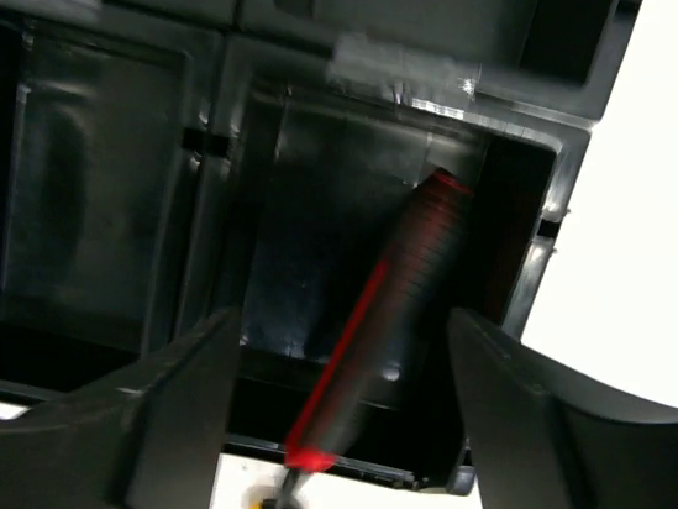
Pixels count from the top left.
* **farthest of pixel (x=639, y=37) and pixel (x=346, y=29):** Pixel (x=639, y=37).
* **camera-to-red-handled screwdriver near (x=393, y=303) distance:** 7.7 inches.
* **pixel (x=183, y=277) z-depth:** 6.5 inches.
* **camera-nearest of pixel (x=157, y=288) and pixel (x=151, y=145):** Pixel (x=157, y=288).
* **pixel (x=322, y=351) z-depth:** 9.9 inches.
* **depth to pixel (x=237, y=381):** 9.9 inches.
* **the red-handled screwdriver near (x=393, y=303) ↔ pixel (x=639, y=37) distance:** 6.7 inches.
